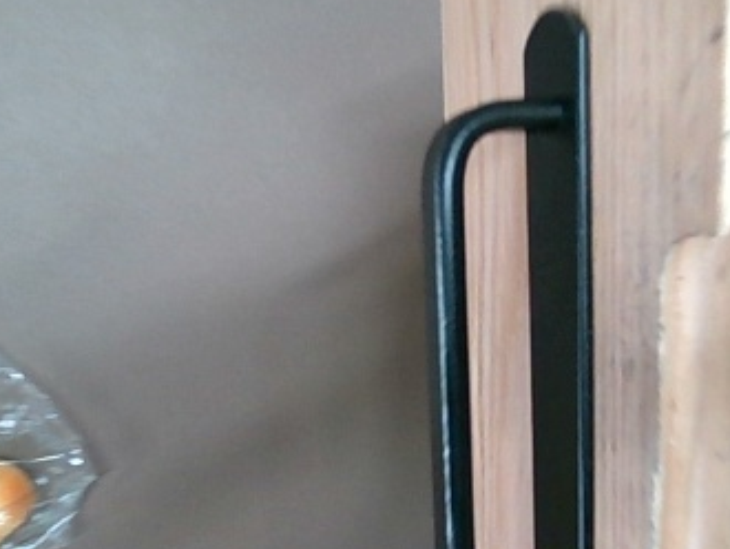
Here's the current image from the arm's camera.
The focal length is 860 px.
**Depth of the handle at (454, 439) from the viewer? Reply in plain English.**
It's about 19.4 centimetres away.

**I need to know if the spot at (153, 96) is closer than 30 centimetres to the camera. (yes/no)**
no

**Please compare the spot at (414, 85) and the spot at (565, 328) and say which is nearer to the camera. Reply in plain English.**
Pretty sure it's the spot at (565, 328).

**Tell me the distance from the viewpoint to the spot at (580, 264). Reply in plain English.**
Depth: 18.6 centimetres.

**How far is the handle at (454, 439) to the spot at (565, 328)? Reply in plain English.**
My estimate is 3.6 centimetres.

**I'd like the distance from the camera to the spot at (268, 156). Reply in plain English.**
42.9 centimetres.

**How far would I have to move to get from the spot at (414, 85) to the spot at (3, 209) in a straight line? Reply in plain English.**
roughly 20.5 centimetres

**From where this photo was taken, how far away is the spot at (3, 209)? Reply in plain English.**
Roughly 39.8 centimetres from the viewpoint.

